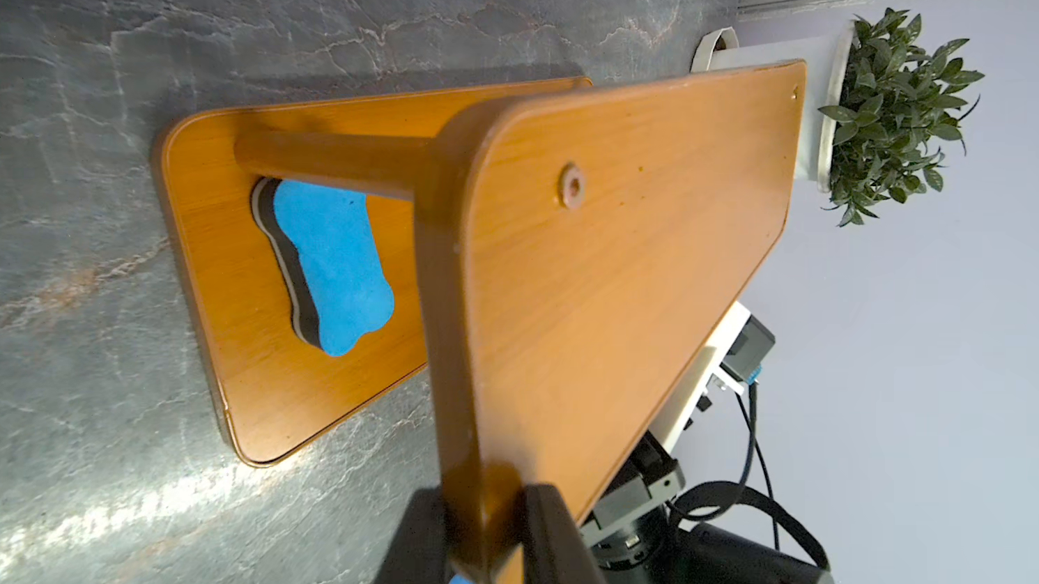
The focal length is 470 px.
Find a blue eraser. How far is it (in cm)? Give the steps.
Pixel: (313, 221)
Opposite edges: (283, 273), (374, 241)
Apparent size = √((374 - 283)² + (273 - 241)²) = 96 px
Physical size ≈ 3.6 cm
Distance = focal length × physical size / apparent size = 470 × 3.6 / 96 = 17.6 cm
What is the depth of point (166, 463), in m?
0.175
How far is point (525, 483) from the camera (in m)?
0.089
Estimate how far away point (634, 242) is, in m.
0.114
